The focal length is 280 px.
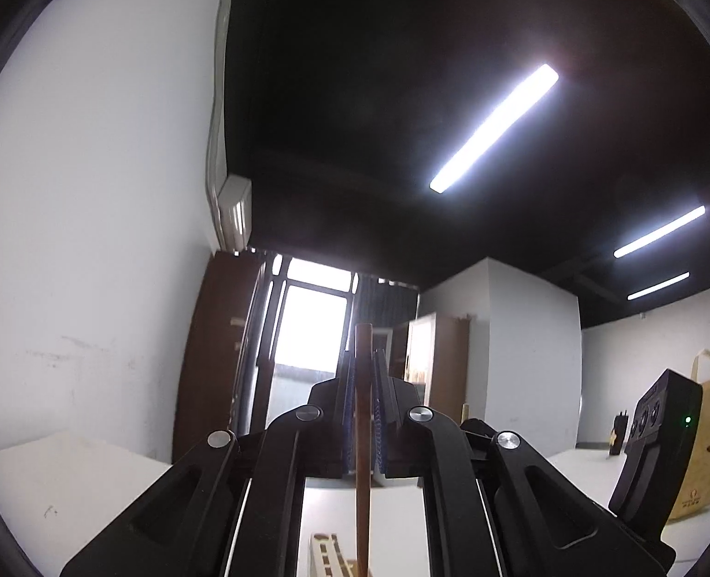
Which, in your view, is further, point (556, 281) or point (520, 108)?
point (556, 281)

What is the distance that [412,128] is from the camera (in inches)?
64.77

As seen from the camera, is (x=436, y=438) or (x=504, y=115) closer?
(x=436, y=438)

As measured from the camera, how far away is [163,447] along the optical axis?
1403mm

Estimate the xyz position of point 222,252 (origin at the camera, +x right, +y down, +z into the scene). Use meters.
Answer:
(-1.073, -0.289, 2.113)

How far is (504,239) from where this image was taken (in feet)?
8.47

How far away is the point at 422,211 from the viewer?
2464 mm

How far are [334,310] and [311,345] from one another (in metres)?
0.51

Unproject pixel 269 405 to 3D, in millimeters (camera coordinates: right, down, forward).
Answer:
(-954, 1298, 2866)

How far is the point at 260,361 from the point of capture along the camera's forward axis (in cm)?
292.6

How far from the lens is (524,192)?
1.94 metres

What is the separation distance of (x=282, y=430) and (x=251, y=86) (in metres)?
1.84

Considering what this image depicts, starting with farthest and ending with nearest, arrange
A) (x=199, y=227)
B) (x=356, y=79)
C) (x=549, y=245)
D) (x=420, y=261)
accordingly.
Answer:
(x=420, y=261) → (x=549, y=245) → (x=199, y=227) → (x=356, y=79)

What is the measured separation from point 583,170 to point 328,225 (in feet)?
8.01

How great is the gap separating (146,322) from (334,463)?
4.946ft

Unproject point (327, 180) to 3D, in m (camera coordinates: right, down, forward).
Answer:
(-0.240, -0.920, 2.304)

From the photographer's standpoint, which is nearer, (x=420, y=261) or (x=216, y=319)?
(x=216, y=319)

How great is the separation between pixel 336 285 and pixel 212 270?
1.70 metres

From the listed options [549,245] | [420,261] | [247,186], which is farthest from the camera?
[420,261]

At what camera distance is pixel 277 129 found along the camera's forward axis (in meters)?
1.76

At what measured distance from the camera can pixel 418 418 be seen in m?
0.08

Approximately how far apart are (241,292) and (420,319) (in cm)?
158.3

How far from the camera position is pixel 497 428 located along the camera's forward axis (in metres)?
1.93
